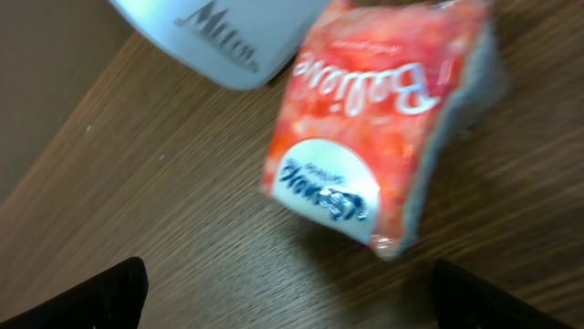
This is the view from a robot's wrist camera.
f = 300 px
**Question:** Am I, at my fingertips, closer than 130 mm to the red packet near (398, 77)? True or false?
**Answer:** true

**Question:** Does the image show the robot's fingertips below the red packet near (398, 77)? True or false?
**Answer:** true

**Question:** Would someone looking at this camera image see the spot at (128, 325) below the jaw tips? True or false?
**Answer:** true

